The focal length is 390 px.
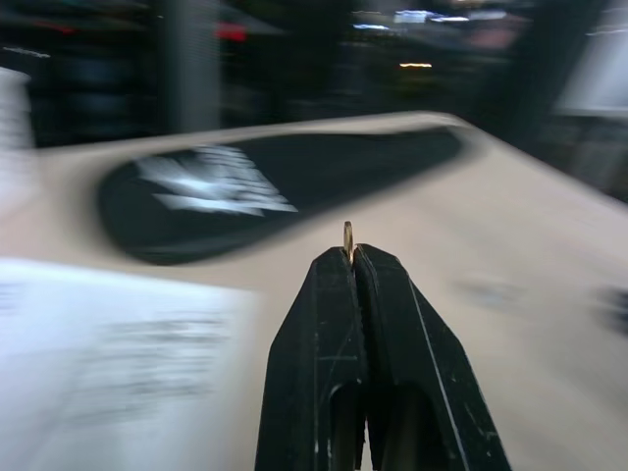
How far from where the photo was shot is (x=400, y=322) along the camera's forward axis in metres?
0.07

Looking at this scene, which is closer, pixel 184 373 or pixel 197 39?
pixel 184 373

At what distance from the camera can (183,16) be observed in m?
0.85

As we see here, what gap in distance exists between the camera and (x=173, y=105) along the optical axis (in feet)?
2.95

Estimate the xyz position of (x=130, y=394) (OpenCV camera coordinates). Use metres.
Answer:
(-0.066, 0.056, 0.136)

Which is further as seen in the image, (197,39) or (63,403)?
(197,39)

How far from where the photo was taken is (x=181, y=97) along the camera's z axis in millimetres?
891

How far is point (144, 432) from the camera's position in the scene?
0.13 metres

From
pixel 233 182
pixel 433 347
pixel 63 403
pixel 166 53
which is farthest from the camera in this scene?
pixel 166 53

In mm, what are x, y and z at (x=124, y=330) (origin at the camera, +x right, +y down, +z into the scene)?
(-77, 38, 156)

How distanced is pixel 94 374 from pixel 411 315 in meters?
0.13

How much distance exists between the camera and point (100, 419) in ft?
0.42

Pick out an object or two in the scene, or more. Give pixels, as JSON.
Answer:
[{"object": "gold coin", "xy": [347, 239]}]

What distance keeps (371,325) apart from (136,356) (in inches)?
4.59

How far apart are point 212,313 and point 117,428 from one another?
5.6 cm

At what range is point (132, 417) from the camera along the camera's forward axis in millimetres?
130

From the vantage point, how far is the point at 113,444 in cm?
12.3
